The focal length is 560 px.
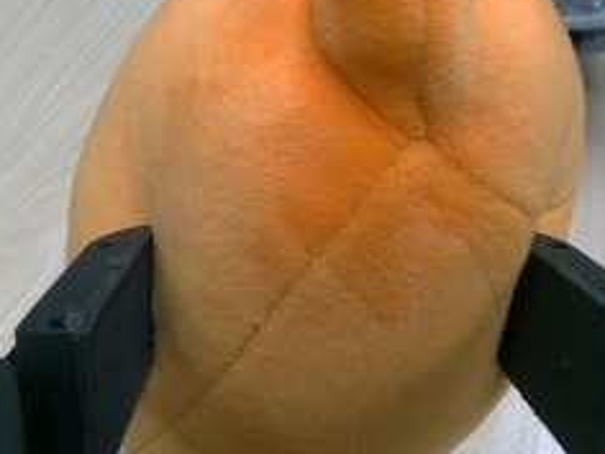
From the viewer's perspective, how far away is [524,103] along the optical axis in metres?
0.077

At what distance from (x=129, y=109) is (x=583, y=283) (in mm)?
76

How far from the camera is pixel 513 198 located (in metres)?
0.080

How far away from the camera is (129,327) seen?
0.080 m

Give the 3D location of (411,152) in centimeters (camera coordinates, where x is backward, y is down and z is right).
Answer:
(-7.7, -1.0, 1.5)

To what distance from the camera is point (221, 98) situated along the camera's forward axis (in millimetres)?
80

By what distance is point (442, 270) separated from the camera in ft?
0.263

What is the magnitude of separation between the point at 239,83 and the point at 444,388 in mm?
56

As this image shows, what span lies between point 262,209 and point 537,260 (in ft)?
0.145

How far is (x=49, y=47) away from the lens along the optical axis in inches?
12.31

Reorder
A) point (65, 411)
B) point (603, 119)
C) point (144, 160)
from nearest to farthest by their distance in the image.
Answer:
1. point (65, 411)
2. point (144, 160)
3. point (603, 119)

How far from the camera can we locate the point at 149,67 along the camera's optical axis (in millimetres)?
90

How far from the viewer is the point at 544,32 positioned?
0.080 m

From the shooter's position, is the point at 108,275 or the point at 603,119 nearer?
the point at 108,275

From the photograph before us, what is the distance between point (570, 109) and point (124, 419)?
0.080m

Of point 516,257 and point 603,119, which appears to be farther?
point 603,119

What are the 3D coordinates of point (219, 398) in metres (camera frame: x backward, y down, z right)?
(-0.085, 0.026, -0.013)
